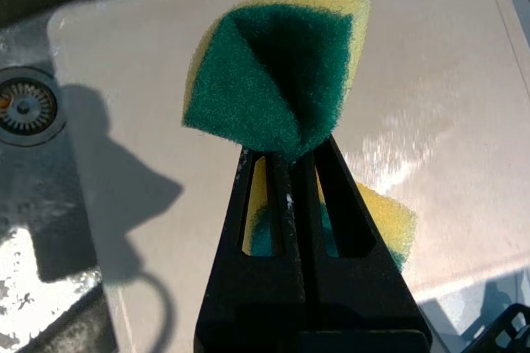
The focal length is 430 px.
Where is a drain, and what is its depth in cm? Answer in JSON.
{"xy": [20, 117], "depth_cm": 61.5}
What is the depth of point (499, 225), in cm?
30.2
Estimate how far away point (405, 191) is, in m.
0.294
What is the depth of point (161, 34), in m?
0.295
